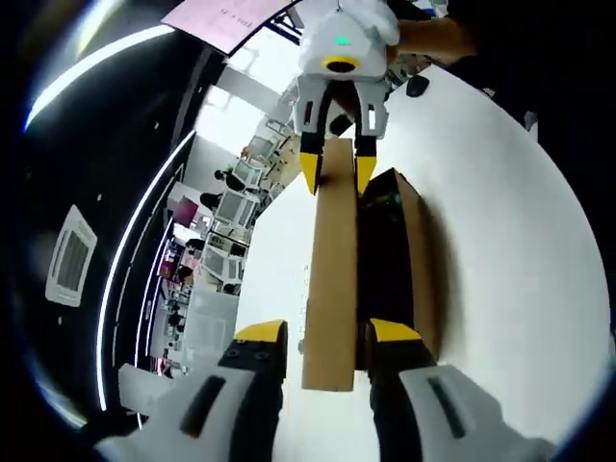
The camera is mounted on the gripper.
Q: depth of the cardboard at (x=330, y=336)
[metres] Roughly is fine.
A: 0.15 m
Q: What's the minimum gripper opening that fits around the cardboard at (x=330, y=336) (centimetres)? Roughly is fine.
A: 4 cm
